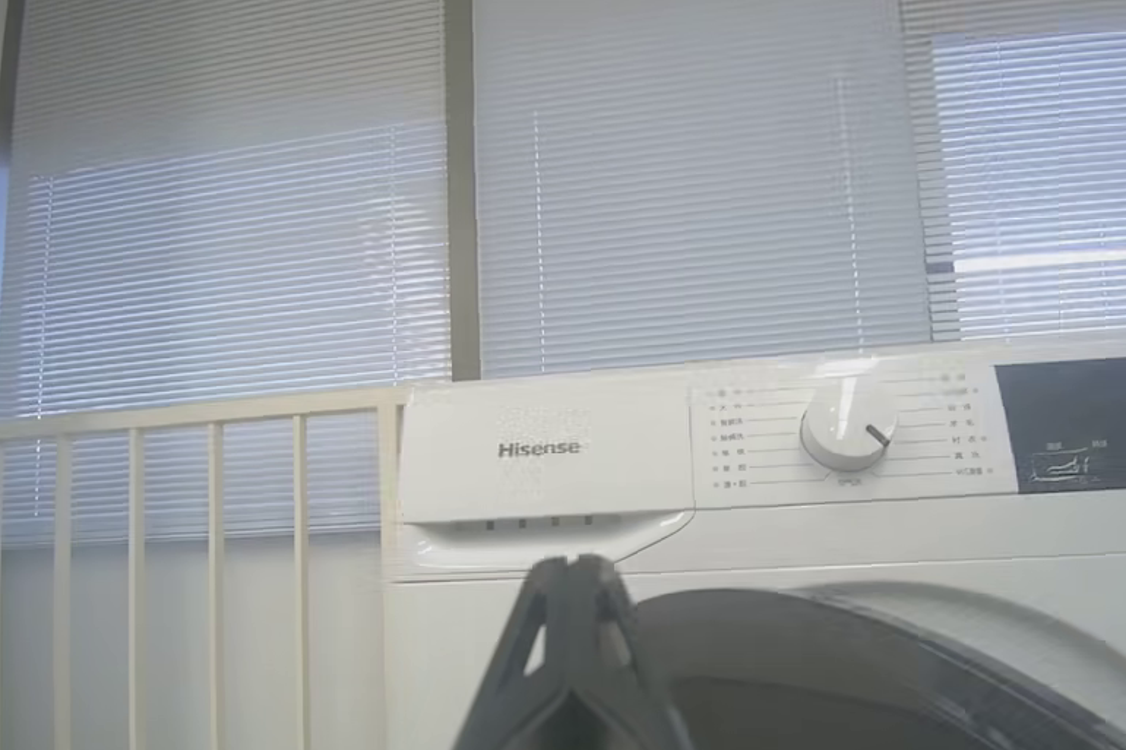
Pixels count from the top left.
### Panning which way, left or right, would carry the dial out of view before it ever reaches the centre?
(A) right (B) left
(B)

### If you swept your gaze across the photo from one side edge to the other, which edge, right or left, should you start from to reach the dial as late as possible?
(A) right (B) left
(B)

